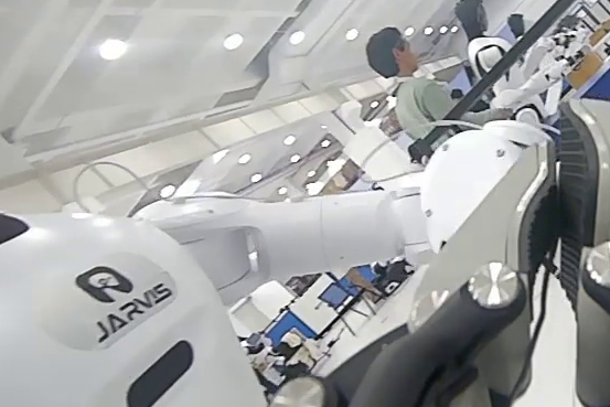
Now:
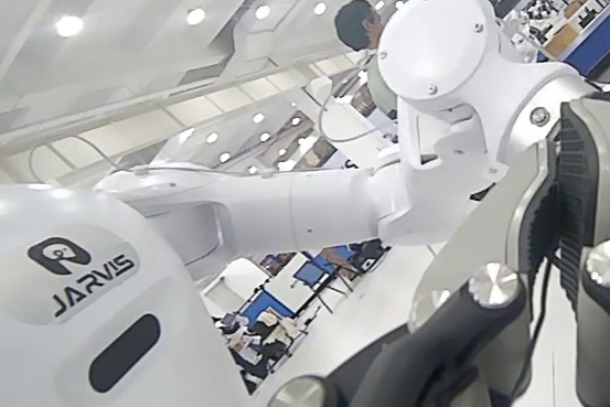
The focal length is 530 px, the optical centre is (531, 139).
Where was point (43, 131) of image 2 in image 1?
[83, 150]
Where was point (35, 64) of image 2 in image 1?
[79, 86]
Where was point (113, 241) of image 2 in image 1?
[152, 269]
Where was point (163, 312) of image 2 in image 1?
[197, 339]
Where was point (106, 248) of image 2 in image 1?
[146, 277]
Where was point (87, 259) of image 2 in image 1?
[129, 288]
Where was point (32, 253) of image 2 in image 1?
[79, 281]
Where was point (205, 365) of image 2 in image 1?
[233, 389]
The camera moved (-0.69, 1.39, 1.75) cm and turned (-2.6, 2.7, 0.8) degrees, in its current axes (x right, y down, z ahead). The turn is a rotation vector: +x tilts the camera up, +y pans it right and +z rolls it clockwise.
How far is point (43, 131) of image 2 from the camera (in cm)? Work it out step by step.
Match in image 1: (83, 150)
Lens distortion: too large to triangulate
Depth ~ 439.7 cm
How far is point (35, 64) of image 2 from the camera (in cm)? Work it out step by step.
Match in image 1: (79, 86)
Lens distortion: too large to triangulate
Depth ~ 396.6 cm
